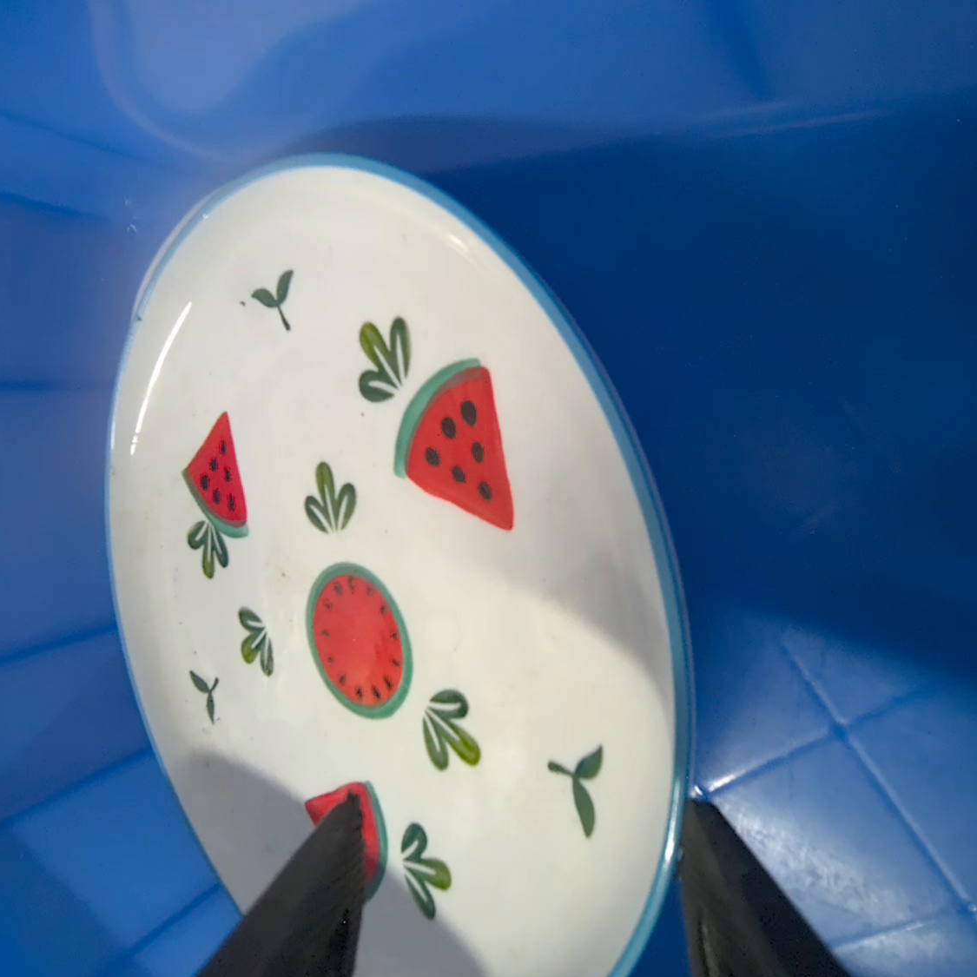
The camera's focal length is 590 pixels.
Centering the tool tip on the watermelon plate located at <399, 541> calls for a sideways translation of 28 millimetres to the left.
The remaining forward travel before the fingers are even with the watermelon plate located at <399, 541> is 63 millimetres.
